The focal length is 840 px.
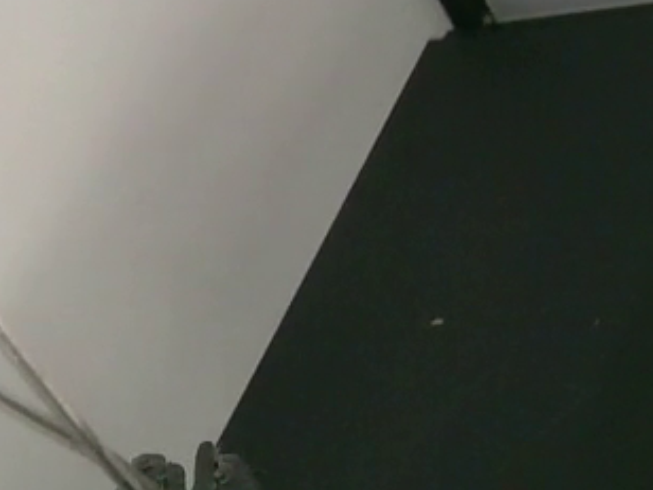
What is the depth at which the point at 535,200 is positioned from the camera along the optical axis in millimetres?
659

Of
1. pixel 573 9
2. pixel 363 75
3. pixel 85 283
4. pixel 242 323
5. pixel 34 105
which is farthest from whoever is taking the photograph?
pixel 573 9

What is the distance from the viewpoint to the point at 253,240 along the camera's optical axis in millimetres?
688

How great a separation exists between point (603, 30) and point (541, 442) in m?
0.372

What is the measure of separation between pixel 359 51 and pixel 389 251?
0.646 feet

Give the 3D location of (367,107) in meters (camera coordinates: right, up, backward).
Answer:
(0.037, 0.129, -0.790)

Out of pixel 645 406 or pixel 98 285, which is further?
pixel 98 285

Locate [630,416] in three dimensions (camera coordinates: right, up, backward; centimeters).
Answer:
(17.6, -10.0, -52.5)

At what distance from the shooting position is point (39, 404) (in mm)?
548

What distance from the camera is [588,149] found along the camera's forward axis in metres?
0.664

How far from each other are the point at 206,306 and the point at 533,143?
0.292m

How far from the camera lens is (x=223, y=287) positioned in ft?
2.188

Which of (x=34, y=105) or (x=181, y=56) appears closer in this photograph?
(x=34, y=105)

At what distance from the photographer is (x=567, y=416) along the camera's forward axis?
0.544 m

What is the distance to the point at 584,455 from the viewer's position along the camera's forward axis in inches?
20.65

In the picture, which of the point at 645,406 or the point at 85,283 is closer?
the point at 645,406

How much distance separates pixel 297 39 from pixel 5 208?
308 millimetres

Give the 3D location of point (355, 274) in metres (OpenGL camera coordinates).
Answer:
(0.021, -0.024, -0.705)

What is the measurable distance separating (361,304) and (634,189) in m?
0.215

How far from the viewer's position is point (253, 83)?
675 mm

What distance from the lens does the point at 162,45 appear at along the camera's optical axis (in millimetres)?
601

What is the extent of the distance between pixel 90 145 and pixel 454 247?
0.292m

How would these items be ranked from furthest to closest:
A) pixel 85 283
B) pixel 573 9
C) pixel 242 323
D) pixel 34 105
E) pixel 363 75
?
pixel 573 9 → pixel 363 75 → pixel 242 323 → pixel 85 283 → pixel 34 105
